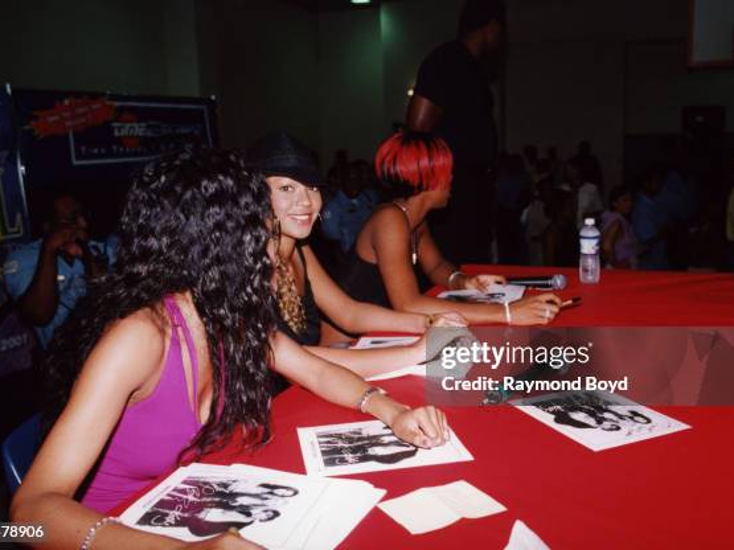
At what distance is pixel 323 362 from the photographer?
1502mm

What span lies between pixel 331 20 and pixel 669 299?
27.7 feet

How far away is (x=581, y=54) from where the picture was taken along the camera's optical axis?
9094mm

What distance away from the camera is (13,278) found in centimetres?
301

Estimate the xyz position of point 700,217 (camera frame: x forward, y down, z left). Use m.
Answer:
(7.15, -0.61, -3.52)

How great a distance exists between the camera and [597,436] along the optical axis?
122cm

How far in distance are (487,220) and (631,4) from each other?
676 cm

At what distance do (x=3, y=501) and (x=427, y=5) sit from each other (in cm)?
820

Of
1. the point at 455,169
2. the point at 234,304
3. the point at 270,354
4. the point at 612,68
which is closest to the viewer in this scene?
the point at 234,304

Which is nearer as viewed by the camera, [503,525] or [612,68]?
[503,525]

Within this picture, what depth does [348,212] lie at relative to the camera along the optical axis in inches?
232

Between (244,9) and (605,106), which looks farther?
(605,106)

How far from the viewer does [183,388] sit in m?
1.16

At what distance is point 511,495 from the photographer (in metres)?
1.03

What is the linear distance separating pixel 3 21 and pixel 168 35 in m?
2.13

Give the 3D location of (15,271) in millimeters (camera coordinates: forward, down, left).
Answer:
(3016, -15, 1601)

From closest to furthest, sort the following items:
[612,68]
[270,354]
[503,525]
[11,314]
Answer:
[503,525], [270,354], [11,314], [612,68]

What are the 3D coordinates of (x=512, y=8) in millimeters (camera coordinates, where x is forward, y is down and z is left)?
(9082, -3595, -1961)

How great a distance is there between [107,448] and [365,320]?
3.46ft

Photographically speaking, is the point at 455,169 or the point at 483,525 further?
the point at 455,169

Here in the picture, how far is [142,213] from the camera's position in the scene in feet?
3.83

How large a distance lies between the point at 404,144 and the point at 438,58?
3.19 ft

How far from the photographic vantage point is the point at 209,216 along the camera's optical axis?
3.88 ft
